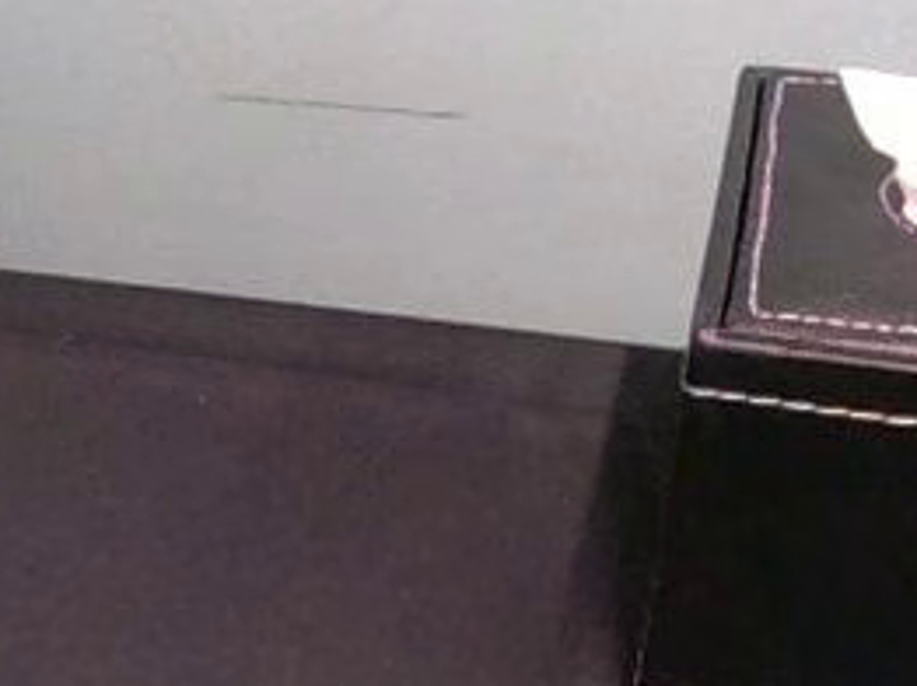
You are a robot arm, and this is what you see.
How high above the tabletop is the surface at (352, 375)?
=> 0.000 m
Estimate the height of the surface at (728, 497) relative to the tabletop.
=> 0.064 m
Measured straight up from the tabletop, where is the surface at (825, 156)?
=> 0.095 m
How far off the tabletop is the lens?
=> 0.216 m
